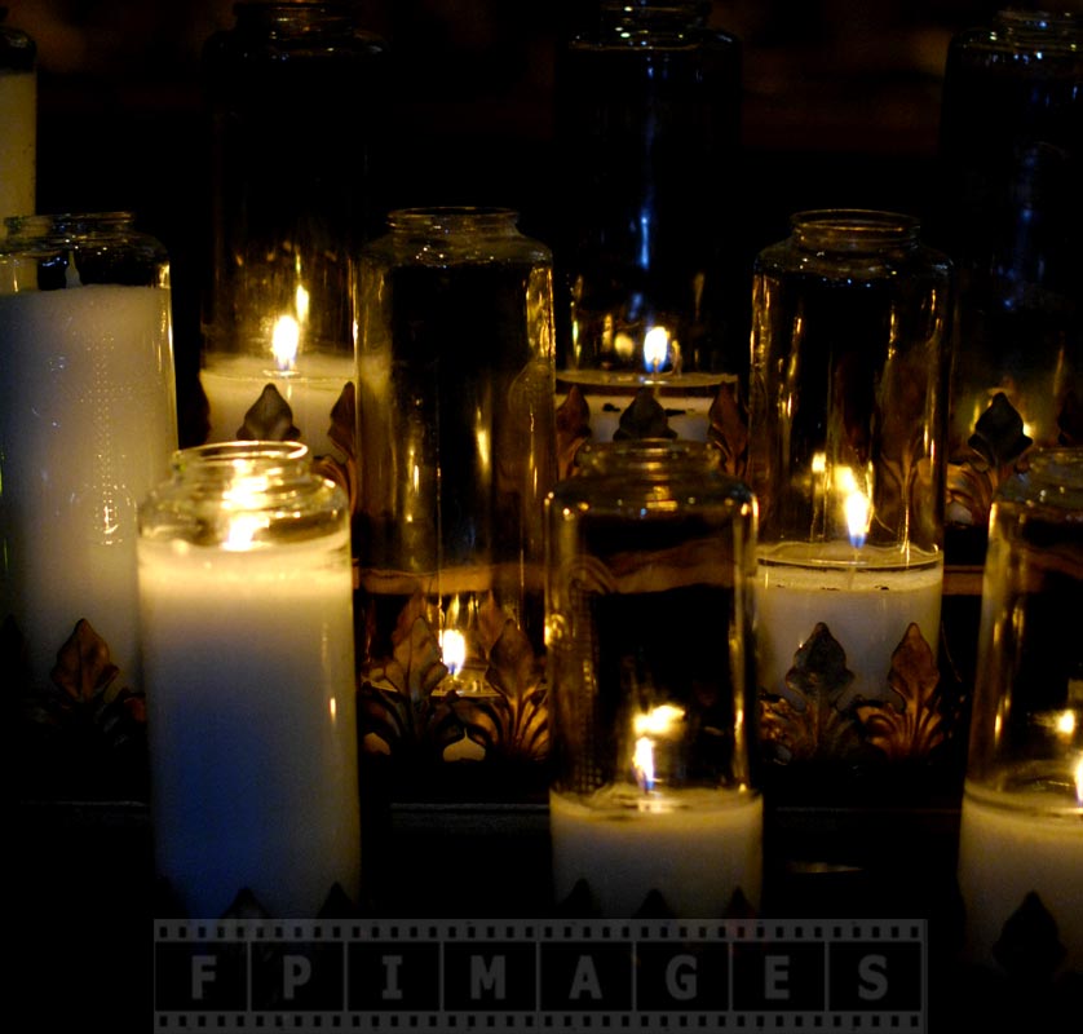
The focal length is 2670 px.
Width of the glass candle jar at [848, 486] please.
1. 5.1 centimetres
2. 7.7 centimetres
2
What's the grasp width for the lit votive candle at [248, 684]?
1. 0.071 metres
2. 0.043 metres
1
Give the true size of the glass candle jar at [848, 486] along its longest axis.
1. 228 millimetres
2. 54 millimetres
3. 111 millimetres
1
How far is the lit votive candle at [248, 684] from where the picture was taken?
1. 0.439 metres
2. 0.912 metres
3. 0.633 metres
2
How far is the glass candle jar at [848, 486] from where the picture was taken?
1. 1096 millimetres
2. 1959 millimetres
1
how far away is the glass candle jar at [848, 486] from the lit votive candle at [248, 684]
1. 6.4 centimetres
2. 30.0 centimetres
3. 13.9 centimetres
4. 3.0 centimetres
2
